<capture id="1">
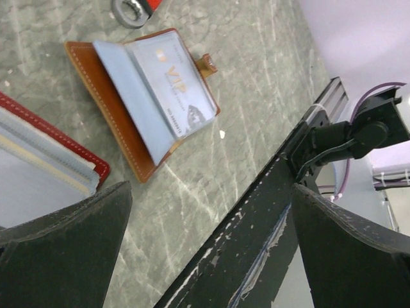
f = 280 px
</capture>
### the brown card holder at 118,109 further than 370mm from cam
No.

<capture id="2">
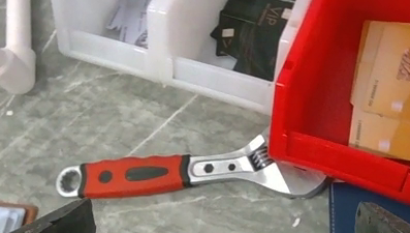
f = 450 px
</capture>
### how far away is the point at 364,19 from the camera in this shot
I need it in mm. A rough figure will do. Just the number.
406

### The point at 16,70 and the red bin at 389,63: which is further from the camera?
point at 16,70

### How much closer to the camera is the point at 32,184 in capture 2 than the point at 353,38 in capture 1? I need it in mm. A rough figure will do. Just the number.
153

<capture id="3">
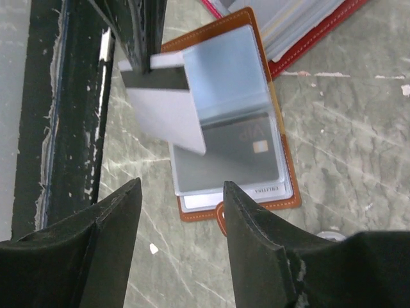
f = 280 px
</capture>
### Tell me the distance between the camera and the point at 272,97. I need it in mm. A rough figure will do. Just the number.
228

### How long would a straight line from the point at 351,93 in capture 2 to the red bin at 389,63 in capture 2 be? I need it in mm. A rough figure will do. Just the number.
40

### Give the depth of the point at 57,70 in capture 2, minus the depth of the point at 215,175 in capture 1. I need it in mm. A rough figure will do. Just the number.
202

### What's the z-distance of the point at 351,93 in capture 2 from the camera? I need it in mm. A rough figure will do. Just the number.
382

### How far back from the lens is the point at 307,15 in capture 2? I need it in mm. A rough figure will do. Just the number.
340

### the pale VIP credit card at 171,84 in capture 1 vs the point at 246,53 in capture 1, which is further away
point at 246,53 in capture 1

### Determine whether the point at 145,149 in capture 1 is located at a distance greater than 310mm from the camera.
No.

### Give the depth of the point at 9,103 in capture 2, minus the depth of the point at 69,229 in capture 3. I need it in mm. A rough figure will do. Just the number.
424

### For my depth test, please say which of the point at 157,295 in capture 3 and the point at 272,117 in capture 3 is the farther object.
point at 157,295 in capture 3

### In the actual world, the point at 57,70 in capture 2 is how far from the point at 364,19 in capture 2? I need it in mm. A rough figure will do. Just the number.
321

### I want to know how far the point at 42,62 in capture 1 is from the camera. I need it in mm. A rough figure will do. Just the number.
204

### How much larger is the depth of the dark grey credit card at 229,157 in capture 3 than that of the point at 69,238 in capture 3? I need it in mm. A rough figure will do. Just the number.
158

